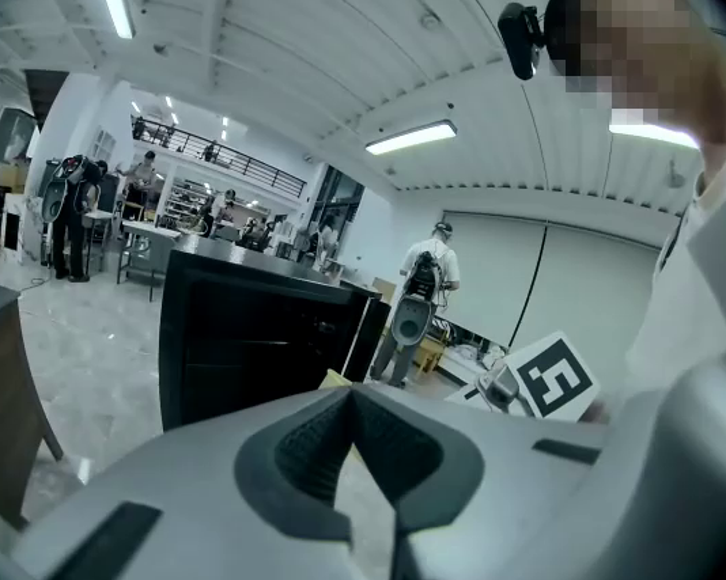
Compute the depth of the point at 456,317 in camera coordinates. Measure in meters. Roughly 3.075 meters.
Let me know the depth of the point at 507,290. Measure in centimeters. Depth: 260.6 centimeters.
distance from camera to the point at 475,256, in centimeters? 299.3 centimeters from the camera.
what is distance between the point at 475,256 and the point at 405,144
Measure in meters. Looks like 1.958 meters.
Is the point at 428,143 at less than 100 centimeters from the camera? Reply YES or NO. NO
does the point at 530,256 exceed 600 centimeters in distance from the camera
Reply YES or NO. NO
